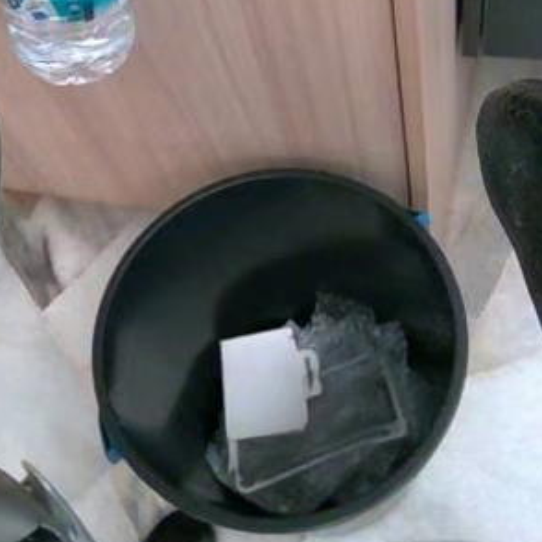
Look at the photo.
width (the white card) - 75 mm
